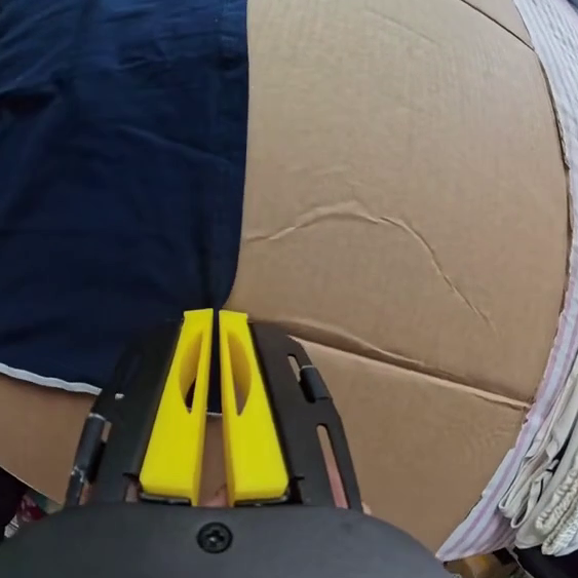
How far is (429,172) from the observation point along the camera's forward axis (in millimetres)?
295

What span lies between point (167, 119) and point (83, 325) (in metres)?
0.232

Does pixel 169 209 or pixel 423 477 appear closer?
pixel 169 209

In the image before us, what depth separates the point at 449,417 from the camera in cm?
30.7

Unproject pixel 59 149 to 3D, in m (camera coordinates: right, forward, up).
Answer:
(-0.244, 0.232, 0.168)

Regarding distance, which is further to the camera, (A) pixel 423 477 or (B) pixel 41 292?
(A) pixel 423 477

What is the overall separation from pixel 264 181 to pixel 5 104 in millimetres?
378

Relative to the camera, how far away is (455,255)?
30.1 centimetres

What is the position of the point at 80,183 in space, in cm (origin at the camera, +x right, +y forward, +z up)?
(-20.9, 23.6, 11.9)

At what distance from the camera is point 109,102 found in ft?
0.788

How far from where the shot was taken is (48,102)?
0.749 feet

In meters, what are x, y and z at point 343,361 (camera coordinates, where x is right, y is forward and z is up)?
(0.057, 0.287, -0.072)

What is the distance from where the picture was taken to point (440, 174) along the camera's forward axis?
29.7 cm

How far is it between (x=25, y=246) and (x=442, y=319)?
47.2 centimetres

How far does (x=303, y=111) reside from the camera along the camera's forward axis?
0.908ft

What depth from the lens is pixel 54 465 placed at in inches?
9.46

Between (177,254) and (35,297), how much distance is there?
0.177m

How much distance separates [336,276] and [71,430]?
349 millimetres

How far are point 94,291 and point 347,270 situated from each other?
0.829ft

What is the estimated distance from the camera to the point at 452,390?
0.305 meters

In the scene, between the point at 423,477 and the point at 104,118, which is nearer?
the point at 104,118
